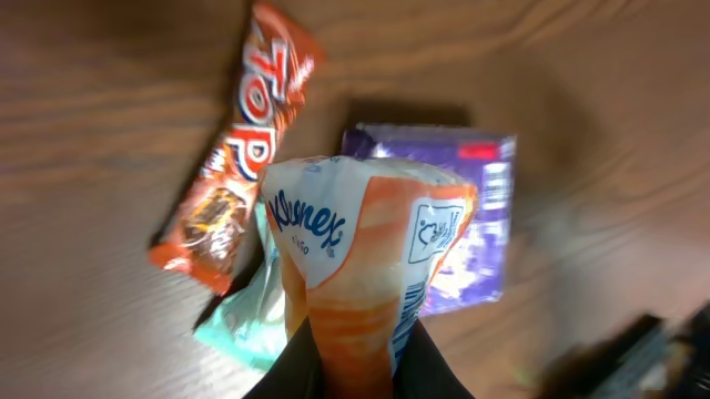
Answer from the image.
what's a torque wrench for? Tightening bolts to a set torque
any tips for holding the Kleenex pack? Grip gently, it's soft
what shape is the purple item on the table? Roughly square and flat
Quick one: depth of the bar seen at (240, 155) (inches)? 8.6 in
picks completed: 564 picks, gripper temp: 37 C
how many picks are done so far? 564 picks have been completed so far.
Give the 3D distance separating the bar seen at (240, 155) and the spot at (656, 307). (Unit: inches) 22.6 in
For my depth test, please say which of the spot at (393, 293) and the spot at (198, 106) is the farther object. the spot at (198, 106)
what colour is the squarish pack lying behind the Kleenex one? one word Purple
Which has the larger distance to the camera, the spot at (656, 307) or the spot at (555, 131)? the spot at (656, 307)
